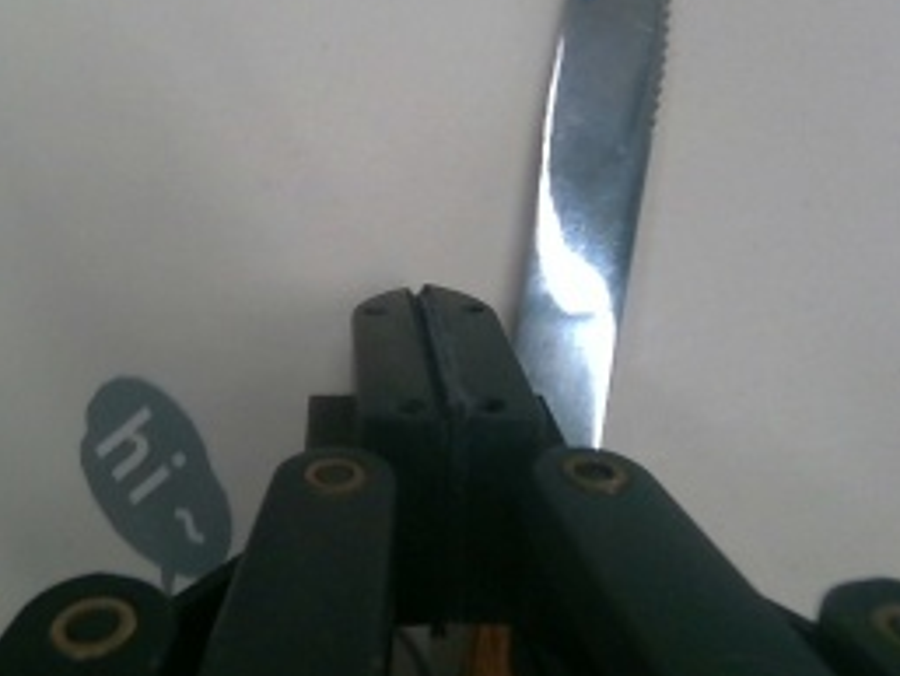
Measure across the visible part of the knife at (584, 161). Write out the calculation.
Real size ≈ 1.5 cm
Opposite edges: (541, 155), (642, 171)
Apparent size = √((642 − 541)² + (171 − 155)²) = 102 px
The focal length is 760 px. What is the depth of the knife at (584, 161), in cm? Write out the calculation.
Depth = focal length × real size ÷ apparent size = 760 × 1.5 ÷ 102 = 11.2 cm
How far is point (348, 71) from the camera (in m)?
0.12
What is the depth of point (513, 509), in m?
0.08
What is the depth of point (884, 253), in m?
0.11
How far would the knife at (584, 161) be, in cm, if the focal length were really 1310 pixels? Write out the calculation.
Depth = focal length × real size ÷ apparent size = 1310 × 1.5 ÷ 102 = 19.3 cm
